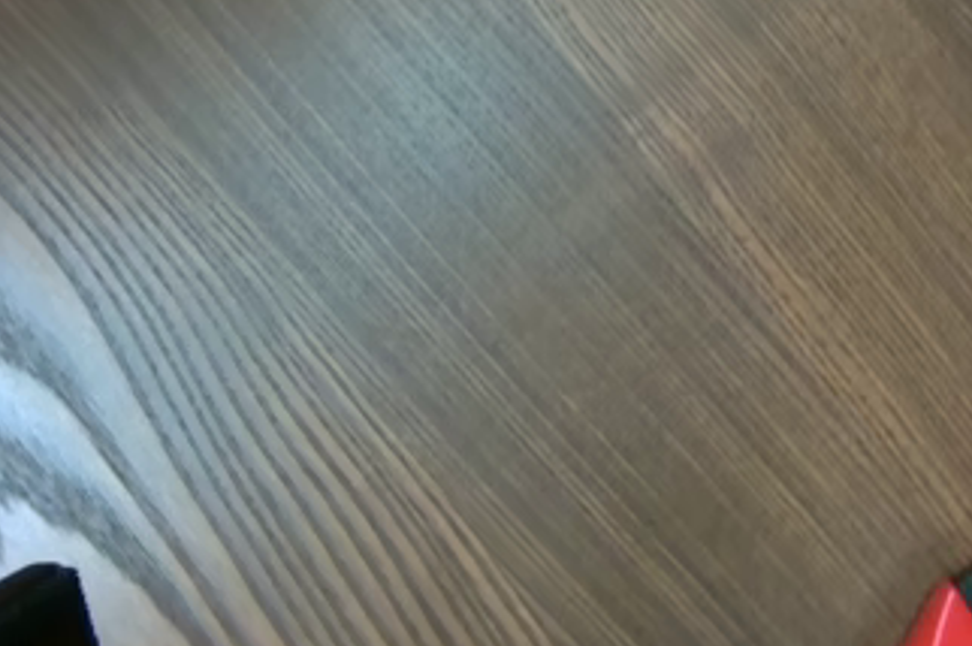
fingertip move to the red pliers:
right: 126 millimetres, down: 165 millimetres, forward: 155 millimetres
